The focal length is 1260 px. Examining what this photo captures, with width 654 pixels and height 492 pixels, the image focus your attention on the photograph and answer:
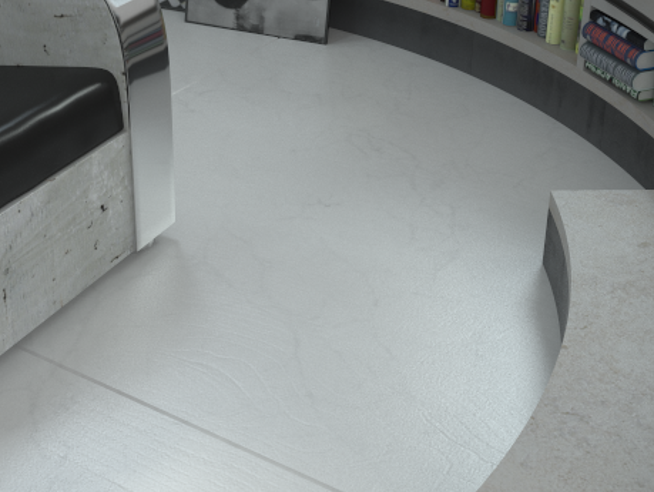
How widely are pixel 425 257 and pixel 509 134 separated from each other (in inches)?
26.8

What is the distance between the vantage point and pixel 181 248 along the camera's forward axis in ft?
8.97

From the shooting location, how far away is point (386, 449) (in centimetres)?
218

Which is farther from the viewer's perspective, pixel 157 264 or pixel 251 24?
pixel 251 24

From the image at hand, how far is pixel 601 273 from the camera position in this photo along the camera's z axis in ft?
7.75

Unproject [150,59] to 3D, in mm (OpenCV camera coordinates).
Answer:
(-356, -375, 2508)

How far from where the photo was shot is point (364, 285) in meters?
2.63

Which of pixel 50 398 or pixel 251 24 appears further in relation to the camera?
pixel 251 24

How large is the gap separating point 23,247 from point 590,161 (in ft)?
4.91

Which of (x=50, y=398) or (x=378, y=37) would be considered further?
(x=378, y=37)

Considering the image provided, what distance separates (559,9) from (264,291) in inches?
49.3

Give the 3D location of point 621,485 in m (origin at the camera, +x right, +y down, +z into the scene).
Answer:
(0.42, 0.34, 1.86)

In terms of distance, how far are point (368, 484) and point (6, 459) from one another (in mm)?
603

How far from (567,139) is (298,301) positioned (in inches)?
41.1

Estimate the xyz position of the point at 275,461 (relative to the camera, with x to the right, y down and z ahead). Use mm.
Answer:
(-87, 357, 2145)

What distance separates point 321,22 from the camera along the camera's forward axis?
149 inches

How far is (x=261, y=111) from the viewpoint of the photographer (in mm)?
3367

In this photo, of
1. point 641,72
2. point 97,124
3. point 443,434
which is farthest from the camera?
point 641,72

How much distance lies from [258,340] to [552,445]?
0.70m

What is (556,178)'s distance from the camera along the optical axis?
3068 millimetres

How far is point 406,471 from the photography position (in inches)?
84.0

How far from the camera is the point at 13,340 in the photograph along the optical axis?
7.66ft

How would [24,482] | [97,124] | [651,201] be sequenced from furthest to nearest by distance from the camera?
[651,201], [97,124], [24,482]
